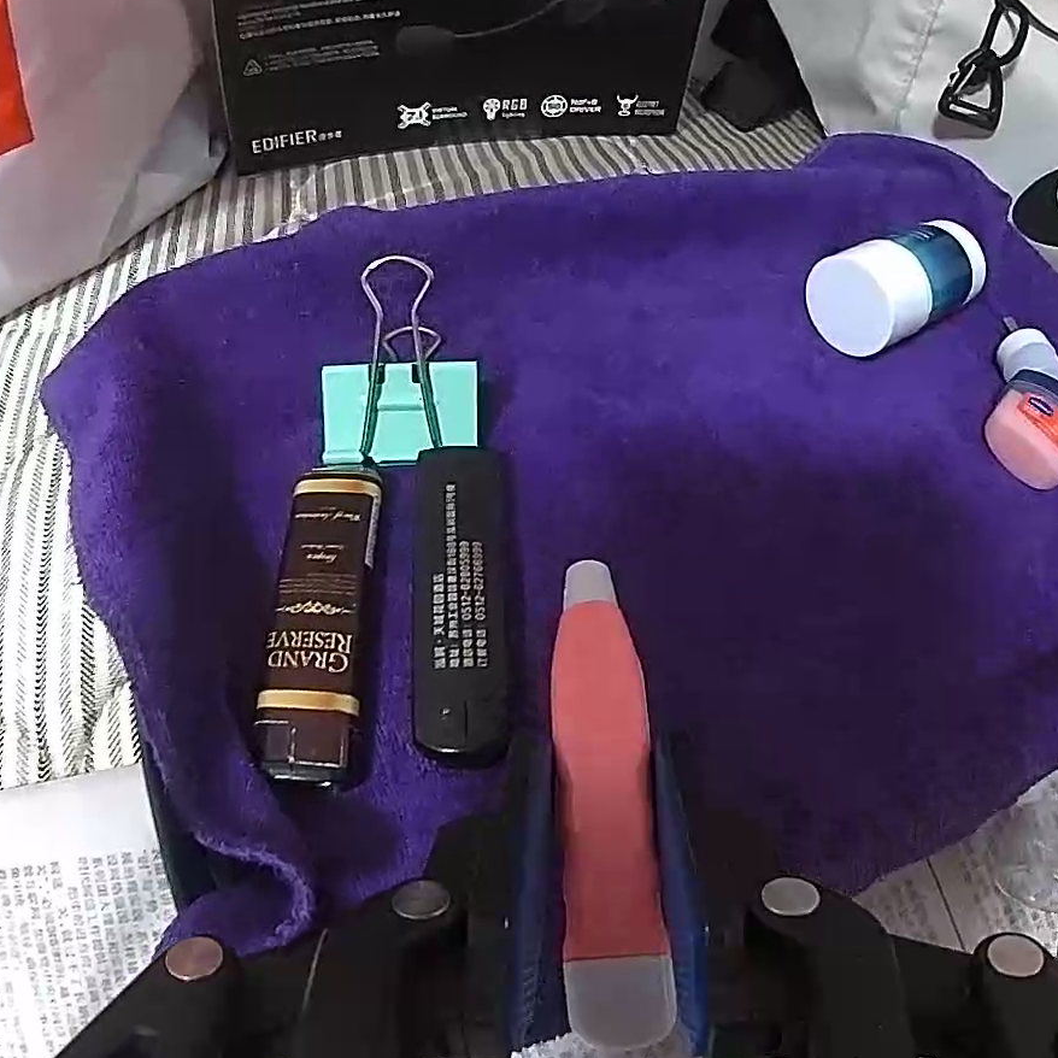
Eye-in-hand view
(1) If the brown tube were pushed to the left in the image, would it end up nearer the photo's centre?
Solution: no
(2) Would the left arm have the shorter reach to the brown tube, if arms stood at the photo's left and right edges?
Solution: yes
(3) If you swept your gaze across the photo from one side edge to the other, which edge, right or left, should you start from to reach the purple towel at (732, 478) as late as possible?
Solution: left
